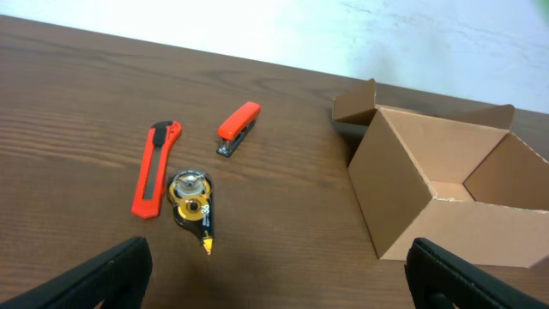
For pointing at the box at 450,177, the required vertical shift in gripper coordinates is down.
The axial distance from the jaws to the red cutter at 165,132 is 24.9 cm.
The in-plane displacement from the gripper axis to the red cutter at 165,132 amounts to 13.7 cm left and 5.3 cm down.
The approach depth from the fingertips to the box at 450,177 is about 26.9 cm.
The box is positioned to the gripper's right.
